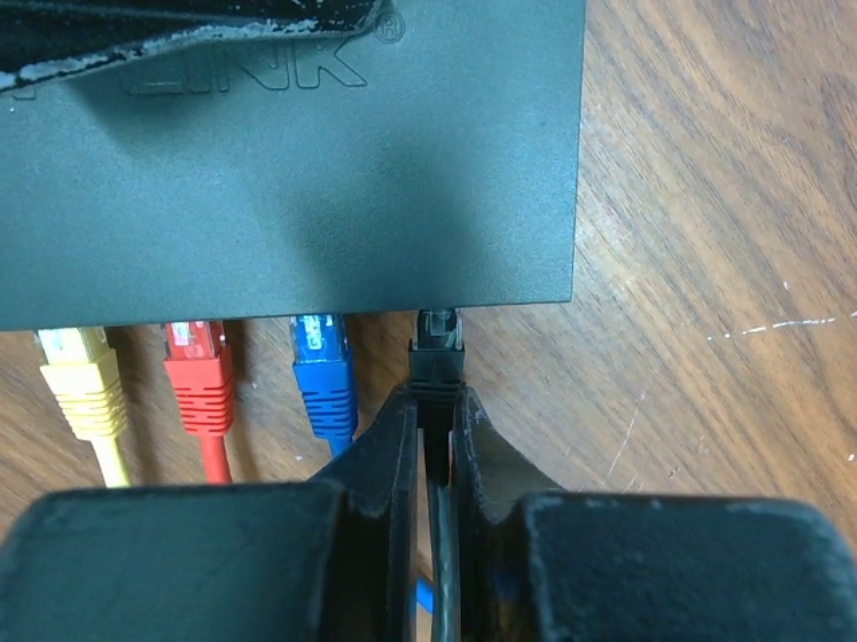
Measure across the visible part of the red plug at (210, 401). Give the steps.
Real size ≈ 1.3 cm
Endpoints: (179, 404), (233, 400)
Apparent size = √((233 - 179)² + (404 - 400)²) = 54 px
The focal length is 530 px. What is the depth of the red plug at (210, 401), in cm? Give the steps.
Depth = focal length · real size / apparent size = 530 · 1.3 / 54 = 12.8 cm
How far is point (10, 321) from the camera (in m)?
0.107
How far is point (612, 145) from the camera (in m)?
0.129
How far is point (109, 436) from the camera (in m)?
0.134
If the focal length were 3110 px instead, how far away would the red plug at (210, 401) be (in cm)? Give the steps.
Depth = focal length · real size / apparent size = 3110 · 1.3 / 54 = 74.9 cm
